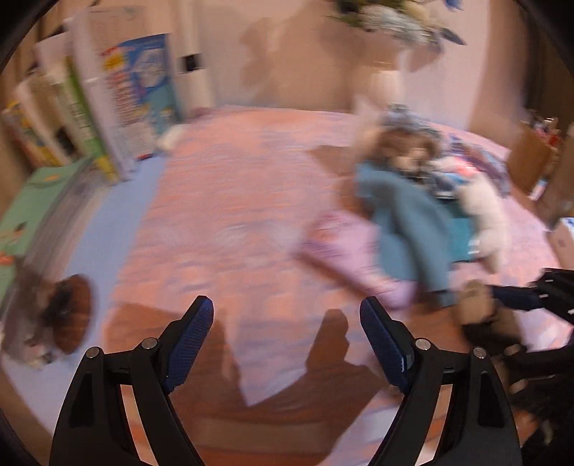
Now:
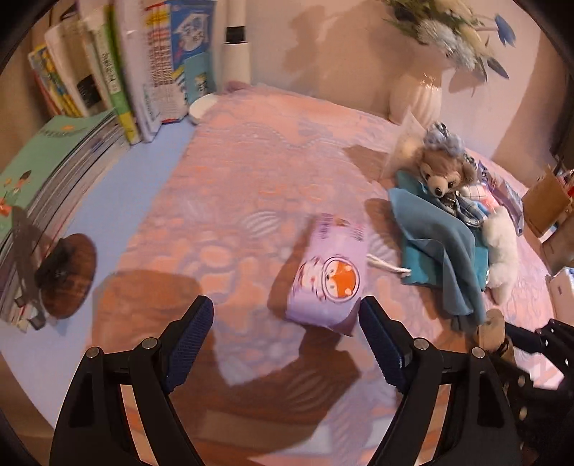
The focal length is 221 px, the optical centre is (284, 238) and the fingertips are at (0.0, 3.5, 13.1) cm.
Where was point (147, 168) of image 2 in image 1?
[129, 205]
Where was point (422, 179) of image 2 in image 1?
[383, 163]
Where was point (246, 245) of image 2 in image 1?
[221, 259]
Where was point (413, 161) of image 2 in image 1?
[374, 147]
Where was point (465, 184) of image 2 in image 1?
[432, 158]
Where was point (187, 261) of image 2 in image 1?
[170, 283]
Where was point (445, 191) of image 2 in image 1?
[409, 170]
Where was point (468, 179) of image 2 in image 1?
[432, 152]
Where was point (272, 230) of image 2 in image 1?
[244, 242]
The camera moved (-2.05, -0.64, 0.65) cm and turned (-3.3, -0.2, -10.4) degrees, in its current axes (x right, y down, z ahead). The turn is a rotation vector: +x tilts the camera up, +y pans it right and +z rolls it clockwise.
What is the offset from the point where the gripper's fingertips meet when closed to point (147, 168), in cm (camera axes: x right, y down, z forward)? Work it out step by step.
Same point in image 1: (129, 205)
Lens distortion: too large to triangulate
Depth: about 22.2 cm
Right of the camera: about -16.7 cm
Down from the camera: about -8.6 cm
Offset = (right, down, depth) - fingertips = (-16.7, -8.6, 22.2) - (0.0, 3.5, 13.1) = (-16.7, -12.1, 9.1) cm
Between the fingers? no
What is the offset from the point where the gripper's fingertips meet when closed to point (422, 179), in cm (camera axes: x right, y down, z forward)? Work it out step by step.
Same point in image 1: (383, 163)
Lens distortion: too large to triangulate
Depth: about 17.5 cm
Right of the camera: about 13.1 cm
Down from the camera: about -5.7 cm
Offset = (right, down, depth) - fingertips = (13.1, -5.7, 17.5) - (0.0, 3.5, 13.1) = (13.1, -9.2, 4.4) cm
Between the fingers? no
